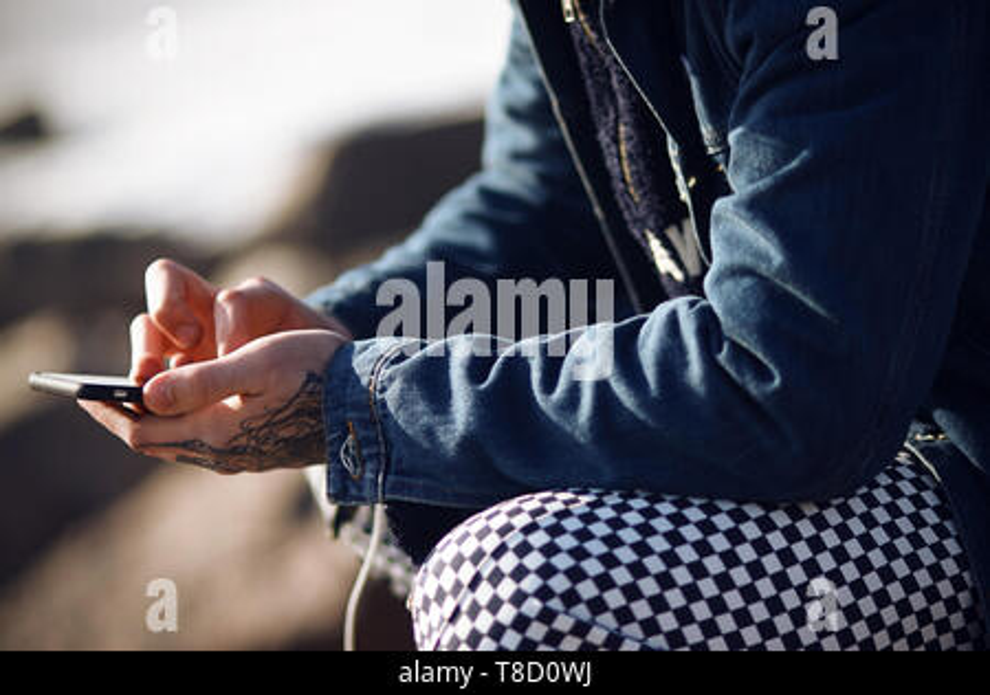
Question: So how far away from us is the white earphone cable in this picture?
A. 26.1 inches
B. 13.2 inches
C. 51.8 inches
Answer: C. 51.8 inches

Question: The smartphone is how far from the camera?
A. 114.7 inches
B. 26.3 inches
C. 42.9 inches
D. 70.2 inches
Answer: C. 42.9 inches

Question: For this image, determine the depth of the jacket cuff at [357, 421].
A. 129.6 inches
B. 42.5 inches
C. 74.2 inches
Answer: B. 42.5 inches

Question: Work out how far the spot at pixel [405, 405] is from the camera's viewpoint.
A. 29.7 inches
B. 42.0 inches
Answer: B. 42.0 inches

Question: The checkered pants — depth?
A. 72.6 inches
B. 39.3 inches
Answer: B. 39.3 inches

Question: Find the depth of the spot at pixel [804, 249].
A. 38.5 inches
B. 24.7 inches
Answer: A. 38.5 inches

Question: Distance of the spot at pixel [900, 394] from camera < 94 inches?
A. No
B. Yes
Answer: B. Yes

